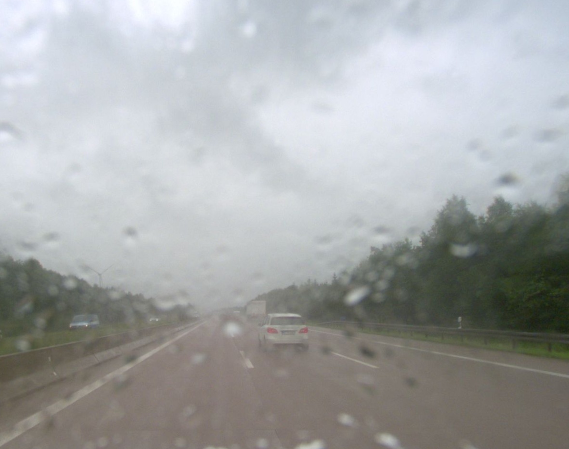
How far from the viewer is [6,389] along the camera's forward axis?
284 inches

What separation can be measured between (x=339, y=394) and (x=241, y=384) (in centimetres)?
222

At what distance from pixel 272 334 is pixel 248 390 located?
27.3 ft

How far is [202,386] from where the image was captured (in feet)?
30.0

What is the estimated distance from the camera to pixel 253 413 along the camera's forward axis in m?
6.73

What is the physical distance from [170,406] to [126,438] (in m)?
2.08

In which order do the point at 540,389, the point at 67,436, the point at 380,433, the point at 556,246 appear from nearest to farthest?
1. the point at 67,436
2. the point at 380,433
3. the point at 540,389
4. the point at 556,246

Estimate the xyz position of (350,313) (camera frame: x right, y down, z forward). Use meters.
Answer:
(6.32, 9.16, 48.85)

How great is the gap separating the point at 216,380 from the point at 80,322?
3658cm

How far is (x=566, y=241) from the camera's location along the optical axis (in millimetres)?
40060

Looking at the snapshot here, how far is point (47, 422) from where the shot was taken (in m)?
5.66

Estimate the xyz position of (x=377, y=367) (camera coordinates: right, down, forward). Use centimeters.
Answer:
(253, 402, 1334)

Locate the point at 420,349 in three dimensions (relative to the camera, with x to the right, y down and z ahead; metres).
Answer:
(5.33, 5.10, 19.47)

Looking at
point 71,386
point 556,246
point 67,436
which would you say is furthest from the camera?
point 556,246

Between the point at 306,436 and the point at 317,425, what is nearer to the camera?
the point at 306,436

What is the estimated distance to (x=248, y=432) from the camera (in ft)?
18.3

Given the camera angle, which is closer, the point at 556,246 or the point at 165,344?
the point at 165,344

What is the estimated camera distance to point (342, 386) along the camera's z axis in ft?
31.1

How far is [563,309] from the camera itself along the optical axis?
3939 centimetres

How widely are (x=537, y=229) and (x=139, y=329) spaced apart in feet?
120

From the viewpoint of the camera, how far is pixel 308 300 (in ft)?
56.1

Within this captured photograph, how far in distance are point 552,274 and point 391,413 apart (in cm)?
3989

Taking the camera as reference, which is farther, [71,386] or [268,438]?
[71,386]
